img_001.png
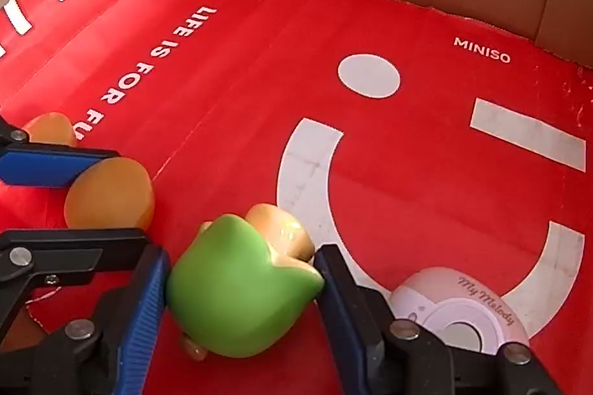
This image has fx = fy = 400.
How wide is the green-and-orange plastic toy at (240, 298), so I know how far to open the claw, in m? 0.045 meters.
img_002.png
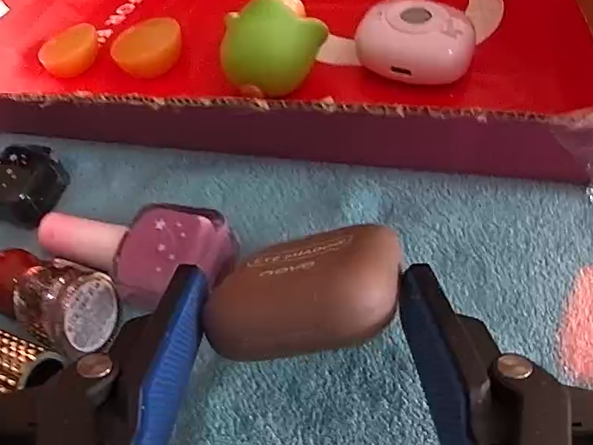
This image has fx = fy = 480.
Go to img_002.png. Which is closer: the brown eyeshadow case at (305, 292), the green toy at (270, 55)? The brown eyeshadow case.
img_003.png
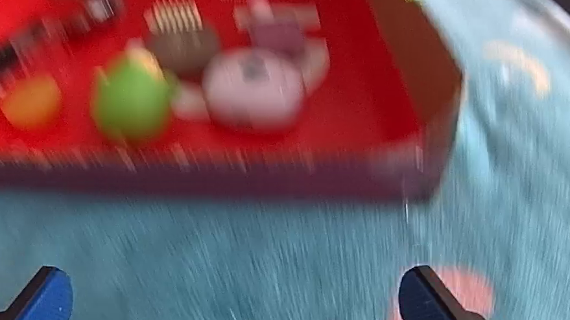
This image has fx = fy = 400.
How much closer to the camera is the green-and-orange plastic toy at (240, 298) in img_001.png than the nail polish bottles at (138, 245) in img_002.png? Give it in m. 0.045 meters.
